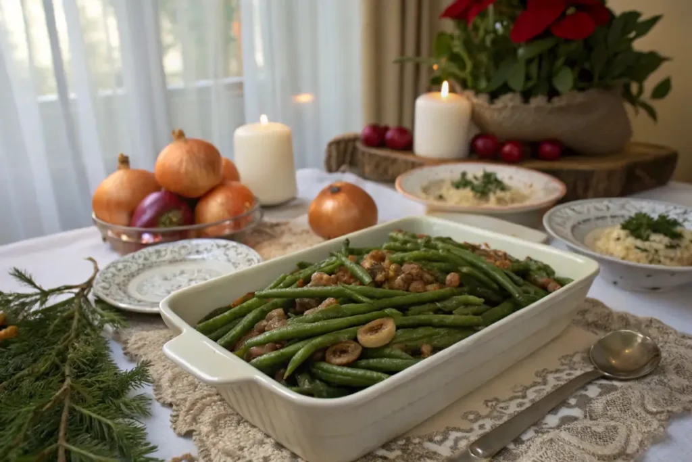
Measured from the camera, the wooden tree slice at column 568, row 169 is 108 cm away.
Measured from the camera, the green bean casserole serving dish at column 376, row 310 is 68 cm away.
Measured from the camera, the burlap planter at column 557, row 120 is 111 cm away.
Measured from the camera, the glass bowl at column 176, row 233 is 93 cm away.
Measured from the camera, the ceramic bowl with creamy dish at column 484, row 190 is 100 cm away.
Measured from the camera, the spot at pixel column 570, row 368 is 71 cm away.
